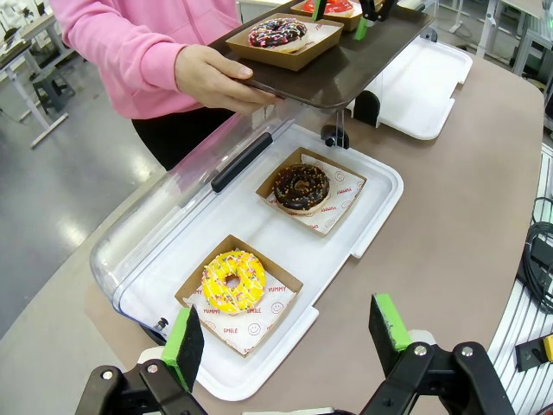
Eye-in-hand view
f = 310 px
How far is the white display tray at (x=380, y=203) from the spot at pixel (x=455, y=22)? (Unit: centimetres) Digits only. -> 326.2
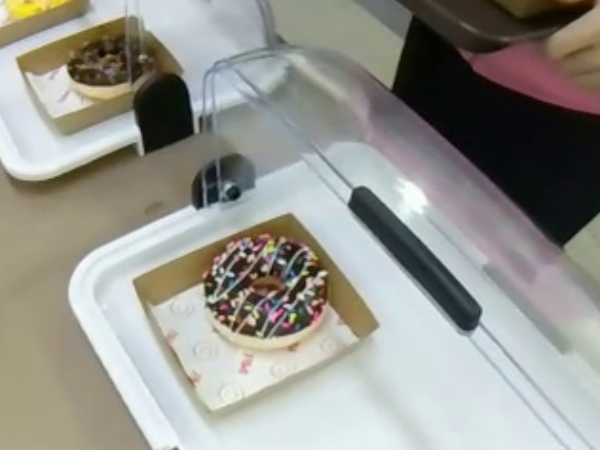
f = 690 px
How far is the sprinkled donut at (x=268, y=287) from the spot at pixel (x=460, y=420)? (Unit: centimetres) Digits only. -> 17.3
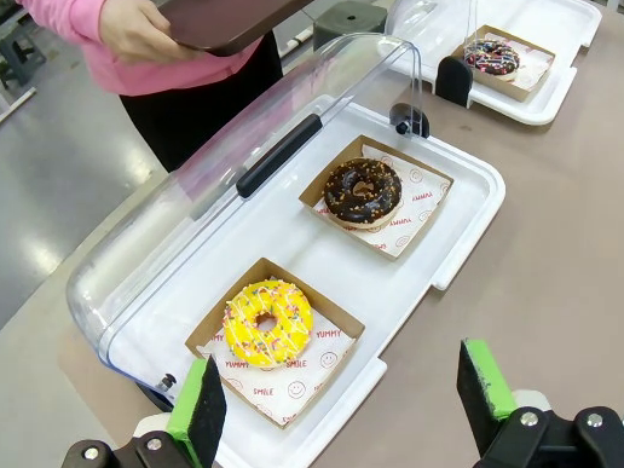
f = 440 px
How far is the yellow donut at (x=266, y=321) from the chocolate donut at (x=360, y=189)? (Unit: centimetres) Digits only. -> 19.3
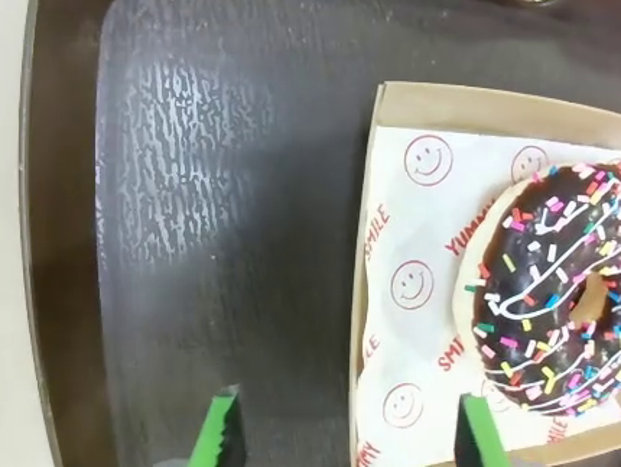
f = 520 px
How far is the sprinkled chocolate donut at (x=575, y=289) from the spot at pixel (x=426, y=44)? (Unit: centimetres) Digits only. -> 10.5
